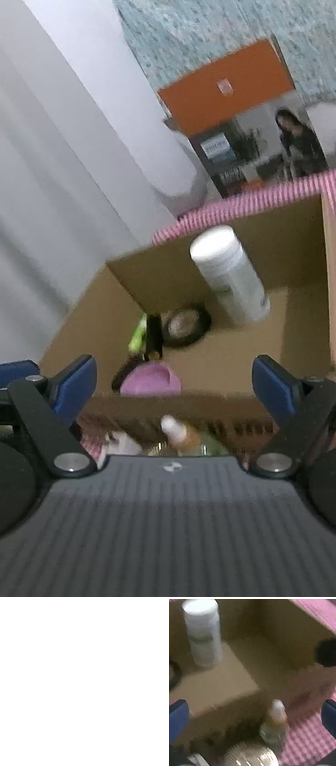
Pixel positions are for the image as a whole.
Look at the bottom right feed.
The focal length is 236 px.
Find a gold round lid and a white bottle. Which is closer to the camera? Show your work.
Gold round lid: at (252, 757), depth ~ 21.2 cm
White bottle: at (203, 635), depth ~ 34.2 cm
Depths: 21.2 < 34.2
Closer to the camera: gold round lid
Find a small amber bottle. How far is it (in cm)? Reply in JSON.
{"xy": [274, 723], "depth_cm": 22.0}
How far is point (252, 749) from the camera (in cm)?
21.9
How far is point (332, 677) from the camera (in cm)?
26.8
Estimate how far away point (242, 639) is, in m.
0.431
